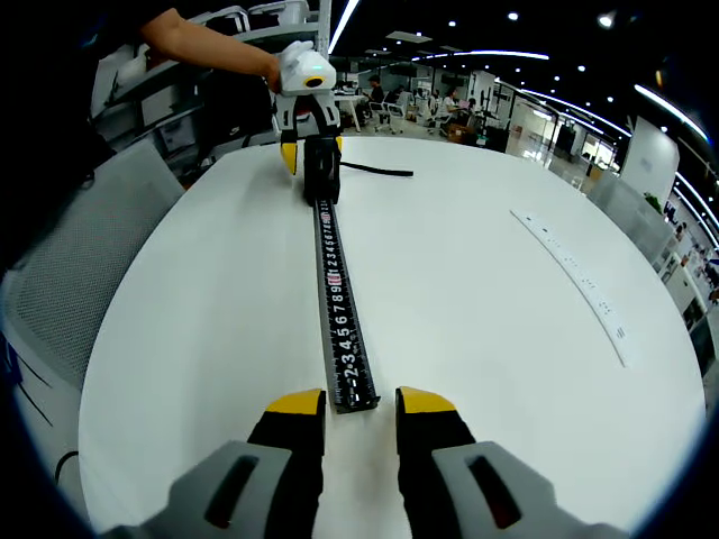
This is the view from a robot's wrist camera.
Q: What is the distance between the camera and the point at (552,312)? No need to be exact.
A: 186 millimetres
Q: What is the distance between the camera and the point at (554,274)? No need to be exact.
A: 228 millimetres
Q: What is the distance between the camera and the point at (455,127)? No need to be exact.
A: 3700 millimetres
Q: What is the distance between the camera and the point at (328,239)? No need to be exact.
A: 224 millimetres
